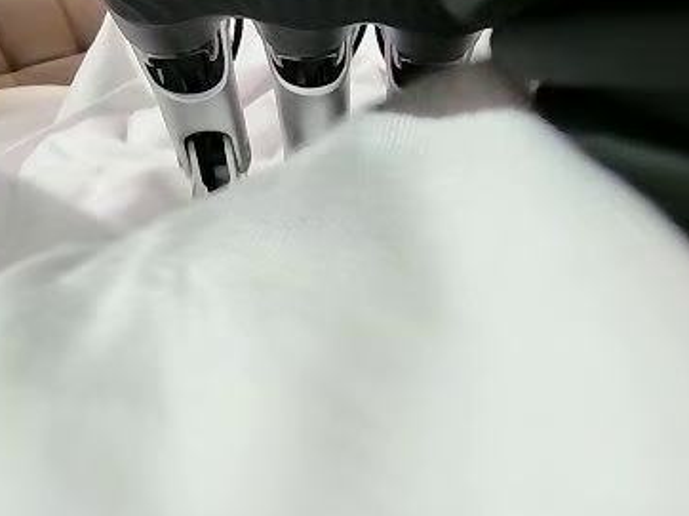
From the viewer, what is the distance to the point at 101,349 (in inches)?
2.66

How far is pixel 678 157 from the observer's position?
0.243ft

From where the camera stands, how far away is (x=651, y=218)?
0.192ft

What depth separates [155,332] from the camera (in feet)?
0.221

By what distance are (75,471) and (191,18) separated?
0.235 feet

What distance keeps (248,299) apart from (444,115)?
0.035 meters

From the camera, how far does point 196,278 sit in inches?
2.78

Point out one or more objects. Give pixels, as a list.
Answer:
- white cloth (360, 480)

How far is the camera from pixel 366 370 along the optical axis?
59mm

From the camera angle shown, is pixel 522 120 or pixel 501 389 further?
pixel 522 120

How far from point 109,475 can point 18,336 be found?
25 mm

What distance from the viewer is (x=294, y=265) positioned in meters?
0.069

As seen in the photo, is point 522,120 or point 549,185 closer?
point 549,185

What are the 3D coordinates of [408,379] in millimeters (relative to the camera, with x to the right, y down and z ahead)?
(6, 12, 57)

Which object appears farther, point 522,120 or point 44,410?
point 522,120

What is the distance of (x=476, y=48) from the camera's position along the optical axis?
99 mm

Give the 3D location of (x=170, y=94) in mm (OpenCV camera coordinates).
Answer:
(-34, -32, 124)

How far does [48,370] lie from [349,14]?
0.060 m
